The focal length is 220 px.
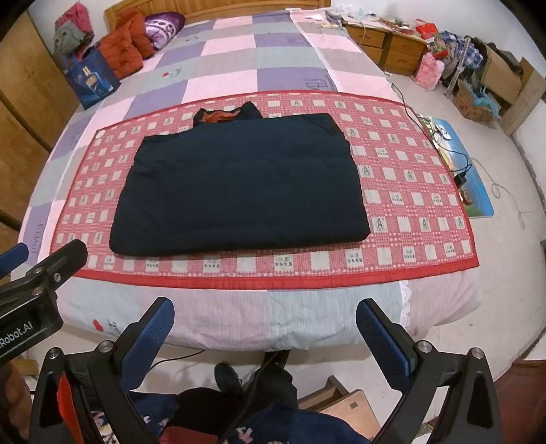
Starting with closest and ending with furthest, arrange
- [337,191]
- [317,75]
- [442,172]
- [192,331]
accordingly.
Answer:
1. [192,331]
2. [337,191]
3. [442,172]
4. [317,75]

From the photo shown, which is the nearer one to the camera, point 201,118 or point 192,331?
point 192,331

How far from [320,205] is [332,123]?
25.5cm

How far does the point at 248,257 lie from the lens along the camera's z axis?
0.469m

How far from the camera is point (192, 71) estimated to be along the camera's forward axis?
863 mm

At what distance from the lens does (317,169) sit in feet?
1.672

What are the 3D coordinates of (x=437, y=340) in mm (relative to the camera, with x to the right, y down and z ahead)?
(820, 565, 739)

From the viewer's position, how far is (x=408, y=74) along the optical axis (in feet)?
5.119

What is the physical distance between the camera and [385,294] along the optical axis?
16.85 inches

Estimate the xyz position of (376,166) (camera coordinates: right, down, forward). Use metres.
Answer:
(0.294, -0.161, 0.565)

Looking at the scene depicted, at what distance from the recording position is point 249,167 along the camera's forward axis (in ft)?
1.721

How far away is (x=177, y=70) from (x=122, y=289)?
1.085 metres

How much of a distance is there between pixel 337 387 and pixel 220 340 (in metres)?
0.505

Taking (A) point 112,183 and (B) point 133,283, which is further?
(A) point 112,183

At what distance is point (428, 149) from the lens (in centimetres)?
61.0

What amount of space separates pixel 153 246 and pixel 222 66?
899mm

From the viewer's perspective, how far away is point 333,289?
437mm
